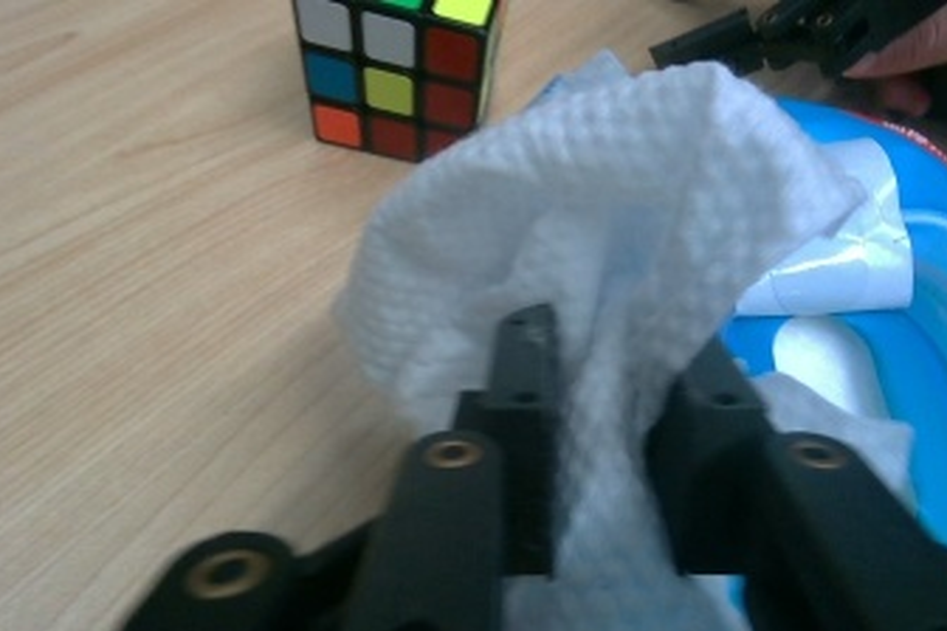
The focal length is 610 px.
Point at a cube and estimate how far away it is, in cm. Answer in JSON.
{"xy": [398, 54], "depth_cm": 17.8}
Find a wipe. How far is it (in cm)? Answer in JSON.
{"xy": [618, 204], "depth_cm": 9.0}
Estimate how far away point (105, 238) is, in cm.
18.0
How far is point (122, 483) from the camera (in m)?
0.149
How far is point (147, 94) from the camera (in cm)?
20.9
